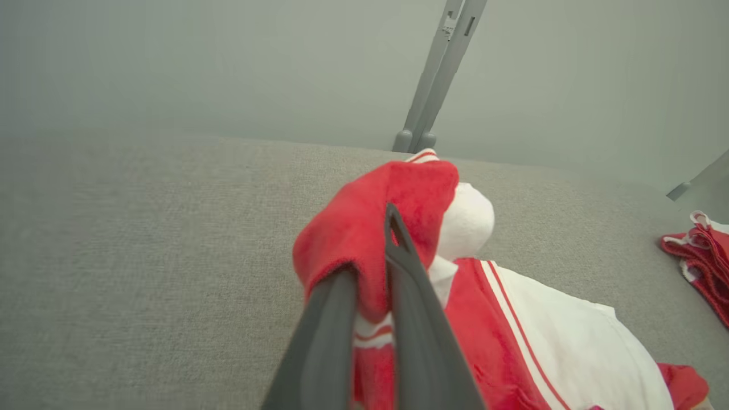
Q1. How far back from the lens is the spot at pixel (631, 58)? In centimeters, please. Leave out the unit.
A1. 60.8

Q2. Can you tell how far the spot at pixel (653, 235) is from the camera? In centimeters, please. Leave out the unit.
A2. 37.7

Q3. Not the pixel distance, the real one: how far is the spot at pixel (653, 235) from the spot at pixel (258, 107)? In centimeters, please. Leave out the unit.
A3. 71.4

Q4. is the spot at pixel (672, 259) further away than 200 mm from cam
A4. Yes.

